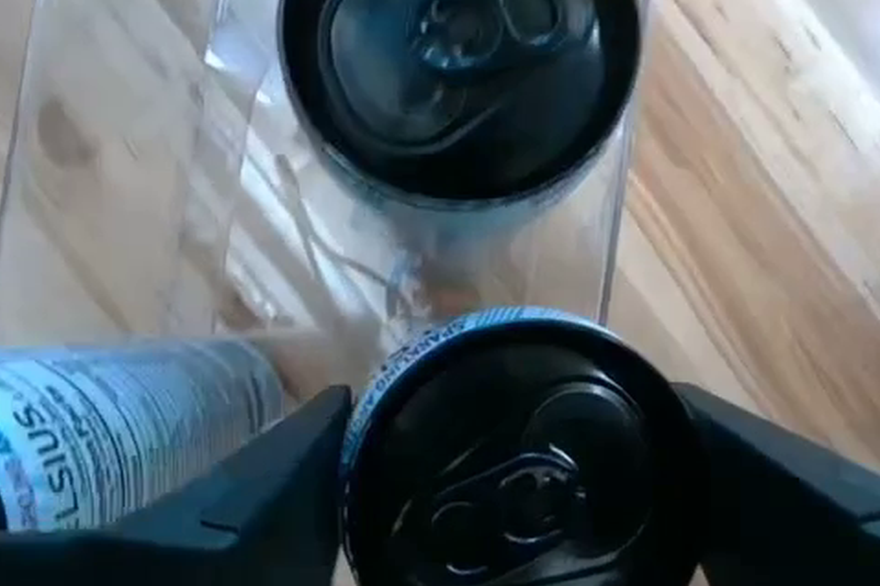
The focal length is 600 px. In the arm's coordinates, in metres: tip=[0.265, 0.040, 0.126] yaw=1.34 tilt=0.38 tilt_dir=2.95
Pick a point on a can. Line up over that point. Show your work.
Can: at (526, 471)
Where the gripper would land: (515, 410)
Gap right in the image ≈ -0.001 m
Gap up in the image ≈ -0.005 m
Image right, in the arm's axes = (cos(yaw), sin(yaw)) = (cos(1.34), sin(1.34)) = (0.229, 0.973)
Image up, in the arm's axes = (-sin(yaw), cos(yaw)) = (-0.973, 0.229)
Move = gap right × image right + gap up × image up = -0.001 × (0.229, 0.973) + (-0.005) × (-0.973, 0.229) = (0.005, -0.002) m
Goal = tip + move = (0.265, 0.040) + (0.005, -0.002) = (0.270, 0.038) m
Distance to move = √(0.005² + (-0.002)²) = 0.005 m
Already lined up (within 0.02 m)? 0.005 < 0.02, so yes
